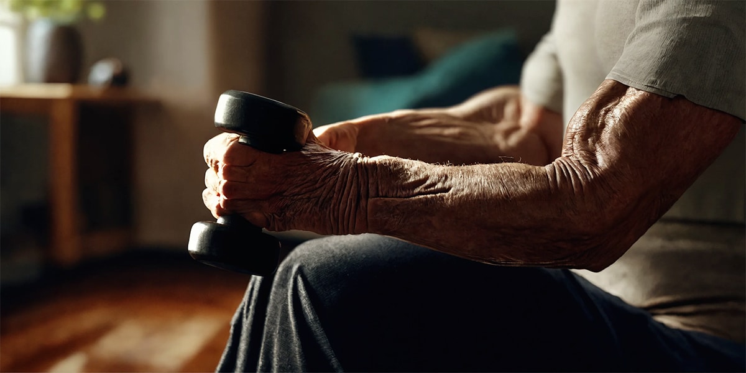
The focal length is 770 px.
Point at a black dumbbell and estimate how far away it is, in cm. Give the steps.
Location: (263, 137)
Opposite edges: (230, 270), (266, 98)
Size in pixels = √((266 - 230)² + (270 - 98)²) = 176 px
Physical size ≈ 16.4 cm
Depth = focal length × physical size / size in pixels = 770 × 16.4 / 176 = 71.7 cm
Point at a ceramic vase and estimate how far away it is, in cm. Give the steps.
Location: (52, 52)
Opposite edges: (48, 19), (57, 82)
Size in pixels = √((57 - 48)² + (82 - 19)²) = 64 px
Physical size ≈ 20.4 cm
Depth = focal length × physical size / size in pixels = 770 × 20.4 / 64 = 245.4 cm
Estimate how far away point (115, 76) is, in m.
2.472
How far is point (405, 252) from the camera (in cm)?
84.8
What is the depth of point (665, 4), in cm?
73.9
